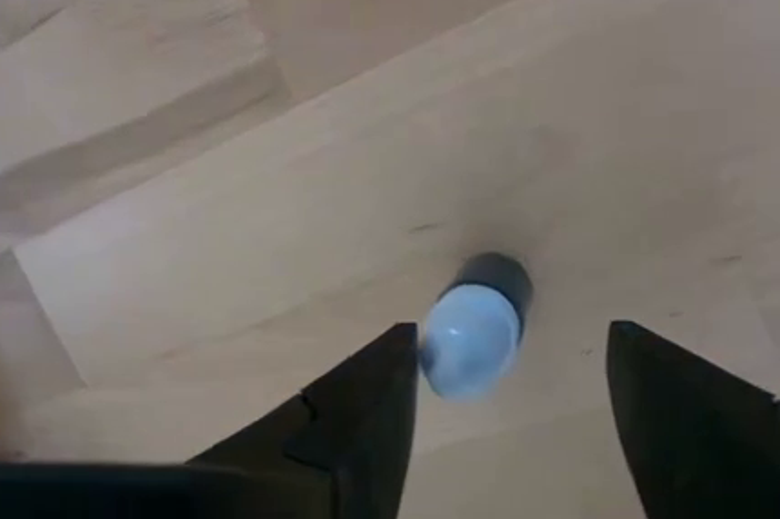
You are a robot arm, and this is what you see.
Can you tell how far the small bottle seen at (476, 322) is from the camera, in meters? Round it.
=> Looks like 0.12 meters.
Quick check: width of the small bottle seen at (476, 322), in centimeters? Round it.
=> 2 centimeters, roughly.
